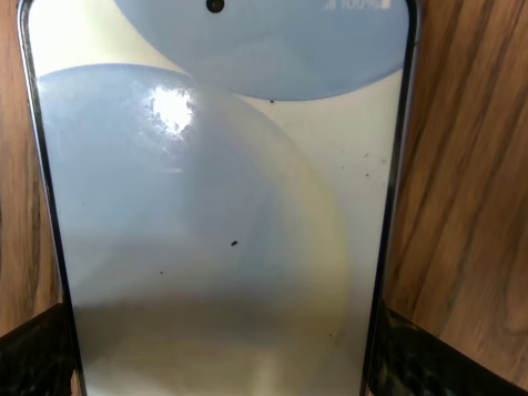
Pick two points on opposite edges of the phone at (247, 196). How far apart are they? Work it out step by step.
Real size ≈ 8.2 cm
Endpoints: (47, 196), (395, 196)
Apparent size = 395 − 47 = 348 px
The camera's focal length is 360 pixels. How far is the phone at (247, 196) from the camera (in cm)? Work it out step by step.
Depth = focal length × real size / apparent size = 360 × 8.2 / 348 = 8.5 cm
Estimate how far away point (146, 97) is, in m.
0.078
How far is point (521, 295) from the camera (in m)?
0.095
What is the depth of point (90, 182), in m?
0.083
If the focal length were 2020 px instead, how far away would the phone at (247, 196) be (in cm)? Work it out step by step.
Depth = focal length × real size / apparent size = 2020 × 8.2 / 348 = 47.6 cm
